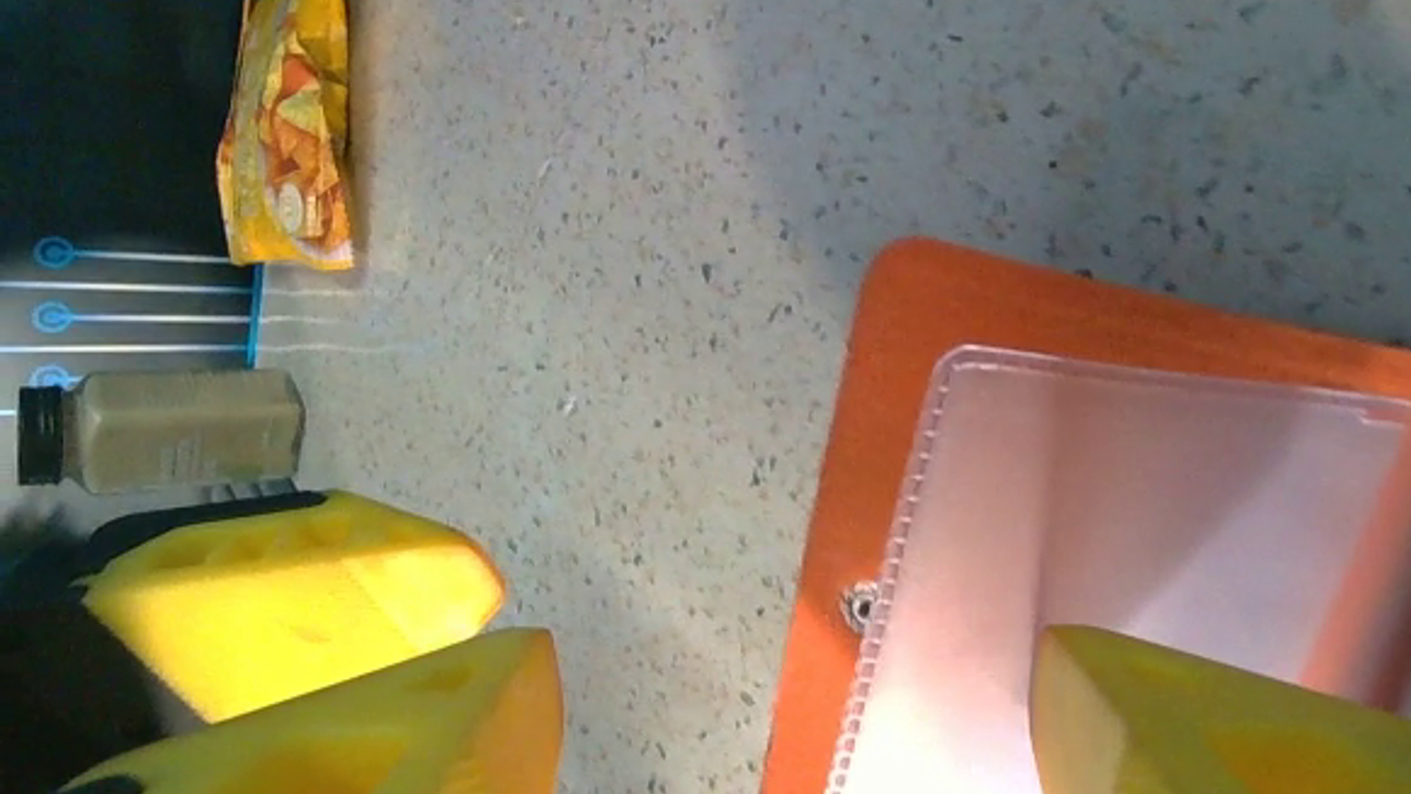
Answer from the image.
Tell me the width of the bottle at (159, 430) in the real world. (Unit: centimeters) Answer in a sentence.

The width across the bottle at (159, 430) works out to 5.1 cm.

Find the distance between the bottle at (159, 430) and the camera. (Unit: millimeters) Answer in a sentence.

The bottle at (159, 430) has a depth from the camera of 410 mm.

